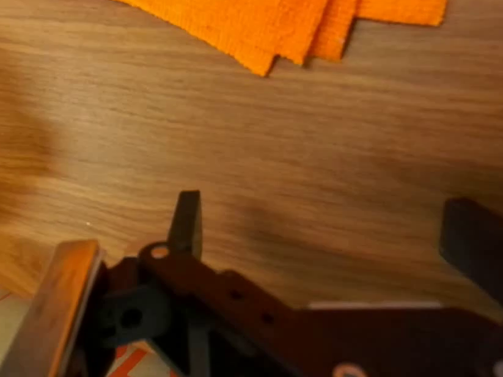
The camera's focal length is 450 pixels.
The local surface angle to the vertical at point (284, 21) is 82 deg.
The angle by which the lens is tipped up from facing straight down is 31 deg.
